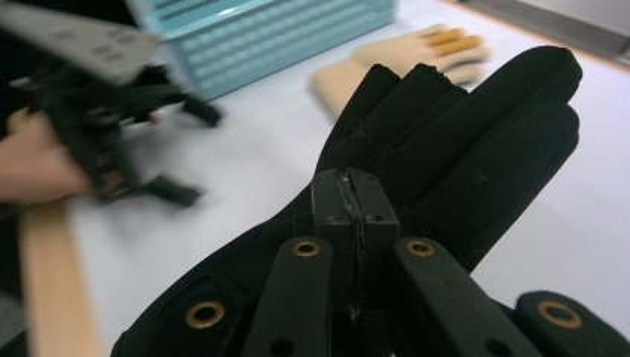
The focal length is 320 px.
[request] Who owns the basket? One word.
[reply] Unknown
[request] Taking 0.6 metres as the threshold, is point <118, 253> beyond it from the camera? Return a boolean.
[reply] False
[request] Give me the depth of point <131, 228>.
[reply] 0.267 metres.
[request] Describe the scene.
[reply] A black gripper with closed jaws is positioned over a black glove on a white tabletop. Behind it are a blurred cream glove with yellowish fingertips and a light blue basket. On the left, a hand is next to another dark gripper-like device.
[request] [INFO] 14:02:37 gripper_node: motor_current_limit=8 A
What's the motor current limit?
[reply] 8 A
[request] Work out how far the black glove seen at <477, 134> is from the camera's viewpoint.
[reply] 0.117 metres.
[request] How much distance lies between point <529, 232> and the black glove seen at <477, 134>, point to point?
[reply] 0.155 metres.
